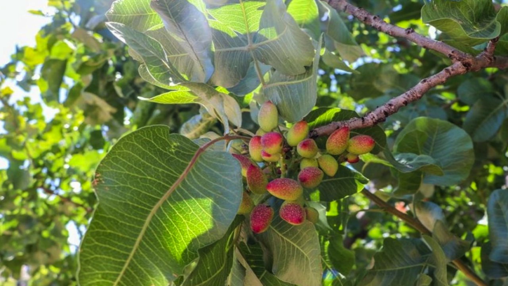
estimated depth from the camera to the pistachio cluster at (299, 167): 54.0 cm
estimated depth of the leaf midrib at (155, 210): 46.9 cm
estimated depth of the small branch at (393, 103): 52.9 cm
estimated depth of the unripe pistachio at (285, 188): 49.2 cm
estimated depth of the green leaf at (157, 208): 47.0 cm
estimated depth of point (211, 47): 55.0 cm
